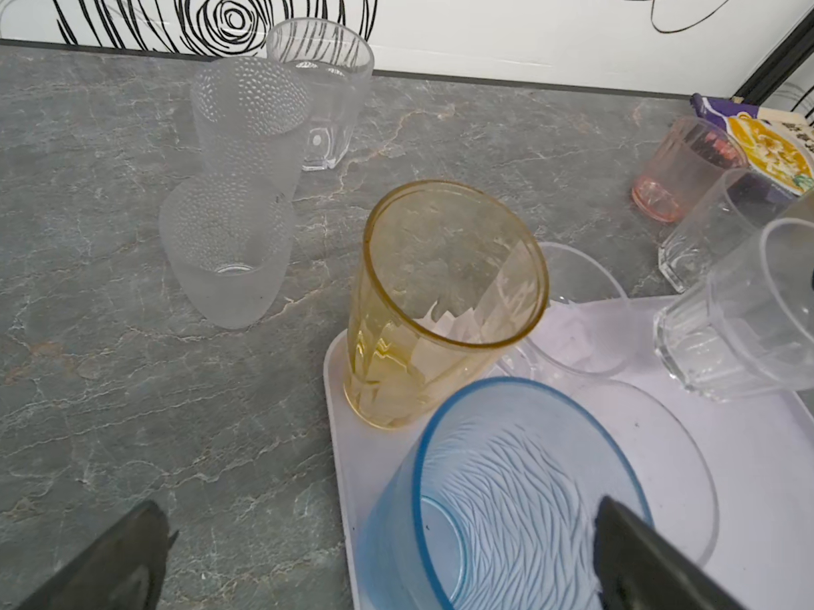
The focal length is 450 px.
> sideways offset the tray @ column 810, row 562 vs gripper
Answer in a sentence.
In the left-right direction, the tray is displaced from the claw by 0.292 meters right.
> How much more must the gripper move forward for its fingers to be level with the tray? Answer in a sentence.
The along-axis distance from the fingertips to the tray works out to 0.121 meters.
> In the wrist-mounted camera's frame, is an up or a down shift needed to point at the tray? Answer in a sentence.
Judging by the wrist camera, the tool tip reaches alignment with the tray by moving down.
